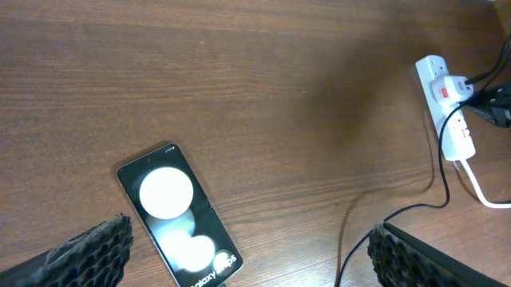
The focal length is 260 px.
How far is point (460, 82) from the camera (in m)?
0.459
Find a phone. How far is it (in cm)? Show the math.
Location: (200, 253)
Opposite edges: (151, 237), (209, 204)
Apparent span = sqrt((209 - 151)^2 + (237 - 204)^2) = 67 px
True span ≈ 6.9 cm
Distance = focal length * true span / apparent span = 260 * 6.9 / 67 = 26.8 cm
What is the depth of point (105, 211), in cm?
26.5
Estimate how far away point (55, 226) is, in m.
0.247
